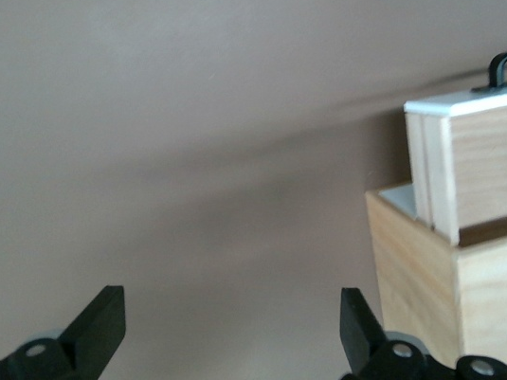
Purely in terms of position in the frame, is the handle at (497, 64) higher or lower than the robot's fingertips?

higher

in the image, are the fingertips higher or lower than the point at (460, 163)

lower

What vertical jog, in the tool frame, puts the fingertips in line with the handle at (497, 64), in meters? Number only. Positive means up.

0.136

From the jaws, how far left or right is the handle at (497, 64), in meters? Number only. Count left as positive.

-0.250

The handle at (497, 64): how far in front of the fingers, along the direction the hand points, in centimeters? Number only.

21.3

